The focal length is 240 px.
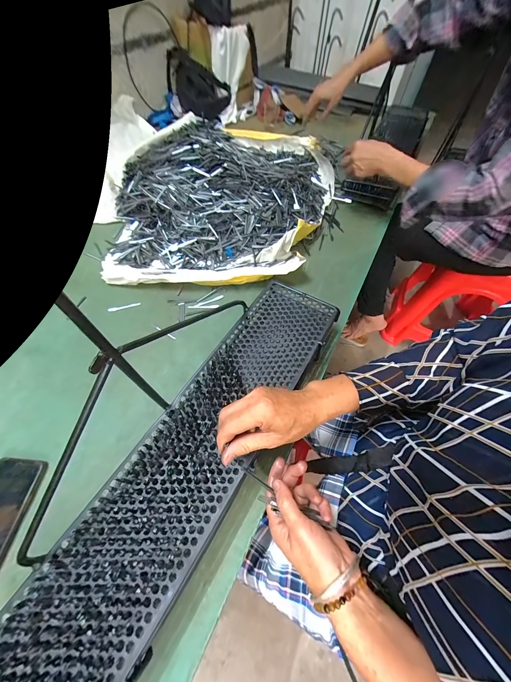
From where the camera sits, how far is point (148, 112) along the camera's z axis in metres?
1.072

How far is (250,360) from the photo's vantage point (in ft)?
1.316

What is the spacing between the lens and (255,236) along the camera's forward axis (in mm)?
616

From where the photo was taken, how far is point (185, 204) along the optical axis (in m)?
0.660

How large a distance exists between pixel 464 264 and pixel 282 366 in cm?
78.5

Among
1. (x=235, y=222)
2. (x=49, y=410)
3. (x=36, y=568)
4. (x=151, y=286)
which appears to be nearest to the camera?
(x=36, y=568)

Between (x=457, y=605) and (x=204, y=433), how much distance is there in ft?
0.912

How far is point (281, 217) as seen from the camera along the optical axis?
2.140 feet

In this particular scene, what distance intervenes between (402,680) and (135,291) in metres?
0.668

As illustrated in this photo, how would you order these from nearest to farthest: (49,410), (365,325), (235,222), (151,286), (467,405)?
(467,405), (49,410), (151,286), (235,222), (365,325)

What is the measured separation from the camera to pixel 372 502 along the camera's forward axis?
1.034 ft

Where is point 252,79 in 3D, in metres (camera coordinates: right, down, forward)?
(-0.014, -1.150, 1.074)

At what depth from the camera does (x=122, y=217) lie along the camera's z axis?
67.4 centimetres

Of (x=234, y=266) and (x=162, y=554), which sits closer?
(x=162, y=554)

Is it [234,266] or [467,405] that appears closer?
[467,405]

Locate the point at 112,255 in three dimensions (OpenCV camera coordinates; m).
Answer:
(-0.361, -0.215, 0.616)

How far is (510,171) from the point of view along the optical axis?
18.14 inches

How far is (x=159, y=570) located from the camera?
0.263m

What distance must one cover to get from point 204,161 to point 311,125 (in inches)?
25.19

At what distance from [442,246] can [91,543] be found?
1037mm

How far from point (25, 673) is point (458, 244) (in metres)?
1.131

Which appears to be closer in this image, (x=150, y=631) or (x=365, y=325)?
(x=150, y=631)

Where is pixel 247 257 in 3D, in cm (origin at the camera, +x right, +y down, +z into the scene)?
(-1.9, -20.3, 59.5)
